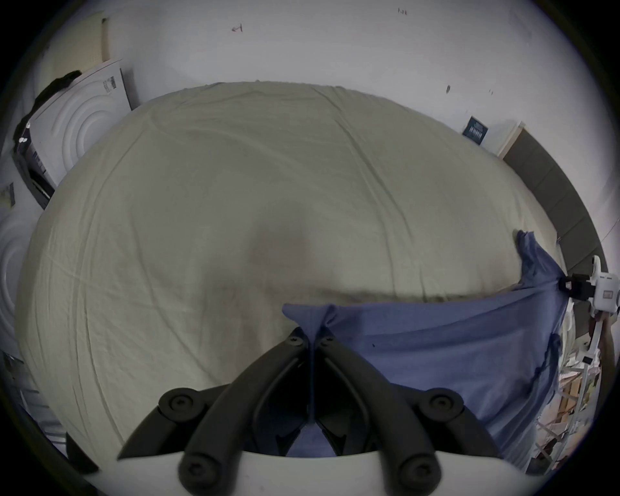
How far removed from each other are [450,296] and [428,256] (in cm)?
5.8

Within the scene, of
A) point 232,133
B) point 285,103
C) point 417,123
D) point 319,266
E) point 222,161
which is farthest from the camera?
point 417,123

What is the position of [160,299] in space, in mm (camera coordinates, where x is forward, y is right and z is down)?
(125, -134, 45)

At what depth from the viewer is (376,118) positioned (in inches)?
16.32

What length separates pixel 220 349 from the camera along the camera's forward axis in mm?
119

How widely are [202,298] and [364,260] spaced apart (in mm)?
154

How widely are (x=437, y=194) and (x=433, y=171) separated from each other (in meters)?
0.09

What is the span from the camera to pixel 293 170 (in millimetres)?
223

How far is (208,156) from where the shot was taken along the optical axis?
0.22 meters

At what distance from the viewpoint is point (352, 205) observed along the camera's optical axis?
209 millimetres

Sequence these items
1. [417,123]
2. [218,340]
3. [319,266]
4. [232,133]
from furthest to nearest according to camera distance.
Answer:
[417,123], [232,133], [319,266], [218,340]

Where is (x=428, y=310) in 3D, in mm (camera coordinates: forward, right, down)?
(144, 110, 58)

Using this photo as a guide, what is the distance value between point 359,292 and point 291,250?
7.4cm

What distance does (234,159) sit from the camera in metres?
0.22

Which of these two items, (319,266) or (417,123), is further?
(417,123)

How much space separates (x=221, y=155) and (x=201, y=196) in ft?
0.28

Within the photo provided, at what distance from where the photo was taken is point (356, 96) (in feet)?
1.82

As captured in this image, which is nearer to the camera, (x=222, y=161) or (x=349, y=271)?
(x=349, y=271)

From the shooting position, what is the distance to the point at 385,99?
615 millimetres

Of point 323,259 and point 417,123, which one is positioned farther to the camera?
point 417,123

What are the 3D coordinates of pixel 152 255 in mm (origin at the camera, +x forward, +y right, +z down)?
(140, -158, 7)

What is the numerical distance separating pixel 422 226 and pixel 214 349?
0.882 feet

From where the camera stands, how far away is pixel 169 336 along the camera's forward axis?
0.11m
